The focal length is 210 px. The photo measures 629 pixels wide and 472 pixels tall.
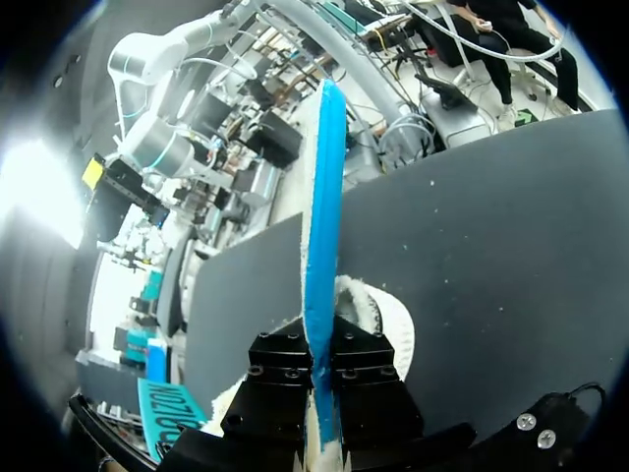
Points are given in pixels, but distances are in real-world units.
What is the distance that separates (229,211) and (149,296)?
1.593m

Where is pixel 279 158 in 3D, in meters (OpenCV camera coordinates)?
(-0.427, -0.884, 2.062)

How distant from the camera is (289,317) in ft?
0.752

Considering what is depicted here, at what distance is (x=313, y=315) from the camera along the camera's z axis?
7.6 centimetres

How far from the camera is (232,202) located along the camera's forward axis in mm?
2148

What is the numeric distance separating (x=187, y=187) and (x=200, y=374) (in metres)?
3.592

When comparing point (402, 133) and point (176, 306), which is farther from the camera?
point (176, 306)

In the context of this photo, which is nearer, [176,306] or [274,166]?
[176,306]

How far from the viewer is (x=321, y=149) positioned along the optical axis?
6.9 cm

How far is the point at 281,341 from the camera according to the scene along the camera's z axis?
0.255ft

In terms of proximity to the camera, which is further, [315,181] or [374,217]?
[374,217]

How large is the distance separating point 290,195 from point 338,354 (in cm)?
186.5

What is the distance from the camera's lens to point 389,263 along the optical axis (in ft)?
0.563

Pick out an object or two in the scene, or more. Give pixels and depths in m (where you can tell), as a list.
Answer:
- shoe (383,318)
- insole (323,237): 0.074 m

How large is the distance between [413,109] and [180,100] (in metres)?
5.393

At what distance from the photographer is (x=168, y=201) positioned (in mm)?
2823

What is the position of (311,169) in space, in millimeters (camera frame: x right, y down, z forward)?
(-3, -26, 73)

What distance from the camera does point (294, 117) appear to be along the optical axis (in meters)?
2.742
